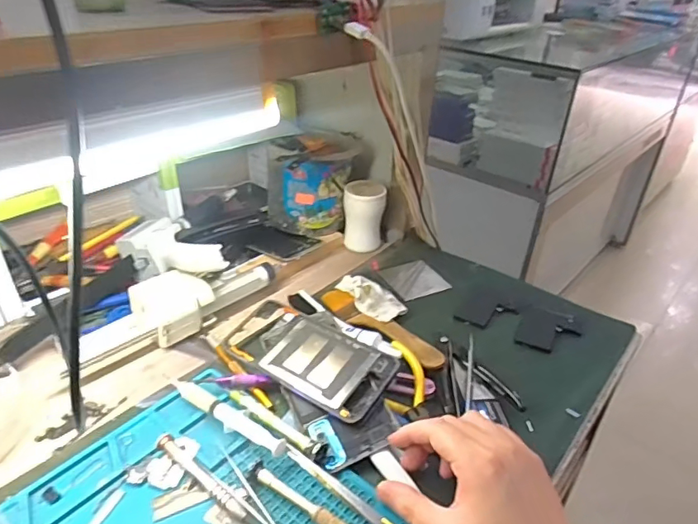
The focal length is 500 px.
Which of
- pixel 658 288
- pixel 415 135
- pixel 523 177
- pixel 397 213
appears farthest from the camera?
pixel 658 288

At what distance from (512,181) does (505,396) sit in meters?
0.867

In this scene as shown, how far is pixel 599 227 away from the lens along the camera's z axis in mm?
2059

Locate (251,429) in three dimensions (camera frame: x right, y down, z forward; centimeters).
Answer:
(-7.8, 13.4, 40.2)

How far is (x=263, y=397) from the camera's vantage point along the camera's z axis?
0.443 m

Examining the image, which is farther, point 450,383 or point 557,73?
point 557,73

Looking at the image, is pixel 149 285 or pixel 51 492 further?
pixel 149 285

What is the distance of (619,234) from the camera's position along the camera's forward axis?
2.155 m

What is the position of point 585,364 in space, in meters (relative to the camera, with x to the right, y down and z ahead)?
(0.234, 0.101, 0.498)

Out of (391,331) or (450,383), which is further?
(391,331)

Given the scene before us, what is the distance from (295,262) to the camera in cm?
60.4

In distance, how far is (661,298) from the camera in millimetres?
2150

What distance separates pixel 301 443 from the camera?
392mm

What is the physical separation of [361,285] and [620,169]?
1.671m

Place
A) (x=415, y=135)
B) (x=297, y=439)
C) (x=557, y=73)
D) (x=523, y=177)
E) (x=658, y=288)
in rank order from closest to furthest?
(x=297, y=439) < (x=415, y=135) < (x=557, y=73) < (x=523, y=177) < (x=658, y=288)

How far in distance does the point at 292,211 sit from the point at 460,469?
0.398 m

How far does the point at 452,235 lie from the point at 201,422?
1.061 meters

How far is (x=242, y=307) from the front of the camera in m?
0.551

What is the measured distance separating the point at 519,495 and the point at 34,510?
1.086 feet

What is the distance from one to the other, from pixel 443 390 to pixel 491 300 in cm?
16.5

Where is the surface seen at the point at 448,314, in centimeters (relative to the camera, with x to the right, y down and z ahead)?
(11.0, 5.8, 55.9)

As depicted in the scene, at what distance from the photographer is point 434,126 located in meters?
1.315

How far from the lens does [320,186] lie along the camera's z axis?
0.629 m
